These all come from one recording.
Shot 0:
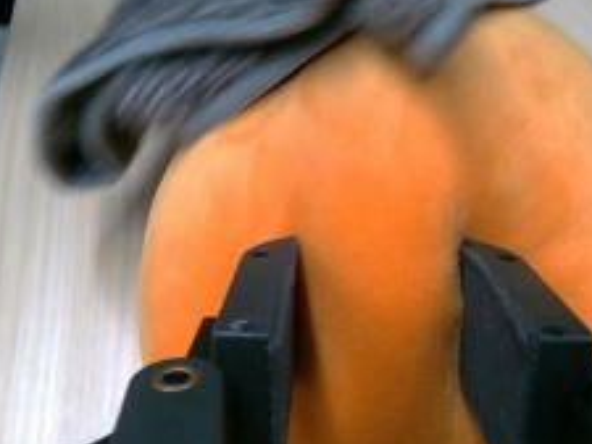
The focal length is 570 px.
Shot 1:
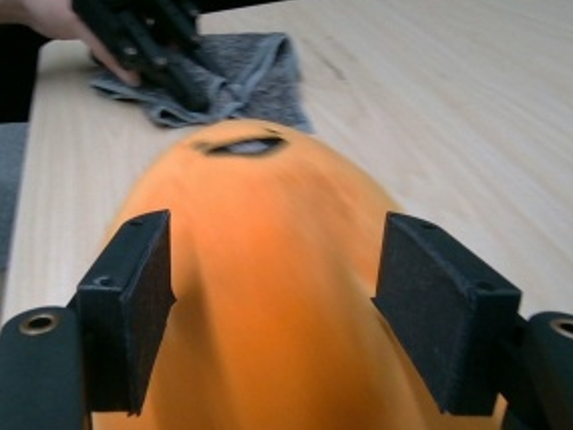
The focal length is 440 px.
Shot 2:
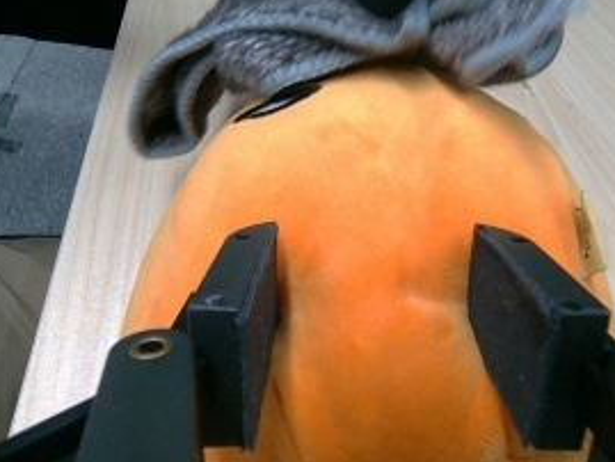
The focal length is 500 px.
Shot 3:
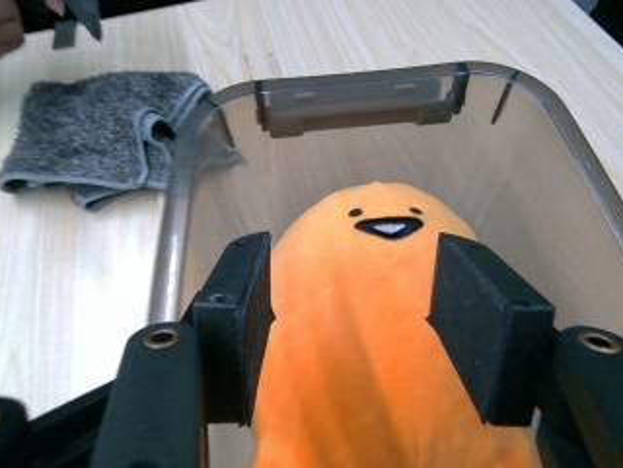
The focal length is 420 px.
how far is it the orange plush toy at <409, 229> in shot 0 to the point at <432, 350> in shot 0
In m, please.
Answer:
0.020 m.
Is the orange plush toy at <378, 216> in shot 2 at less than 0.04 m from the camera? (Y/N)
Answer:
N.
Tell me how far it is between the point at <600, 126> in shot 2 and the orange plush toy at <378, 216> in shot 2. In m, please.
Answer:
0.270 m.
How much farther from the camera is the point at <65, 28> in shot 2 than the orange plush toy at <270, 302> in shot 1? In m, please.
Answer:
1.087 m.
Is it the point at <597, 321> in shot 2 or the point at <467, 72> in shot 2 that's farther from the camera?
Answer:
The point at <467, 72> in shot 2.
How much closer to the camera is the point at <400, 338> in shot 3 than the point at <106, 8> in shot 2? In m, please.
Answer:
1.021 m.
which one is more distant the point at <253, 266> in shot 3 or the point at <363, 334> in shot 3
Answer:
The point at <363, 334> in shot 3.
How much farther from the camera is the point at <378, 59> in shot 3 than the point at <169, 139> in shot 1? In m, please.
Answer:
0.084 m.
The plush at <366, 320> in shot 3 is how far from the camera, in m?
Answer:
0.153 m.
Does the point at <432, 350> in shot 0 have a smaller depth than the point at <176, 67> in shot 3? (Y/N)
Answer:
Y.
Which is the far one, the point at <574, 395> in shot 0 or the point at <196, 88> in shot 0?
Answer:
The point at <196, 88> in shot 0.
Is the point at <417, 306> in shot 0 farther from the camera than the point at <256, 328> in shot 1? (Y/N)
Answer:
N.
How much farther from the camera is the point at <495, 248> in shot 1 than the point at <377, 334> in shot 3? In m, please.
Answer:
0.101 m.
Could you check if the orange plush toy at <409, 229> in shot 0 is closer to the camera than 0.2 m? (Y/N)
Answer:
Y.
